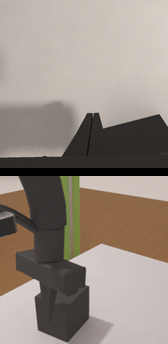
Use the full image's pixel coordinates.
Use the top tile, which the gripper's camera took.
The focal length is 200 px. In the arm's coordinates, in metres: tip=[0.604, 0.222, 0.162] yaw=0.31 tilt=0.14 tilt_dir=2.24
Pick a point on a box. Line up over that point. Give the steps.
Box: pixel (142, 138)
Where the gripper would land: (99, 94)
Offset right in the picture ~ 0.043 m
Offset up in the picture ~ -0.030 m
Picture right, in the arm's axes = (cos(yaw), sin(yaw)) = (cos(0.31), sin(0.31)) = (0.952, 0.305)
Picture up, in the arm's axes = (-sin(yaw), cos(yaw)) = (-0.305, 0.952)
Move = offset right * picture right + offset up * picture up = 0.043 * (0.952, 0.305) + (-0.030) * (-0.305, 0.952) = (0.050, -0.015) m
Goal = tip + move = (0.604, 0.222) + (0.050, -0.015) = (0.654, 0.207) m
Length of the move = sqrt(0.050**2 + (-0.015)**2) = 0.052 m
Lined up already (within 0.02 m)? 0.052 >= 0.02, so no
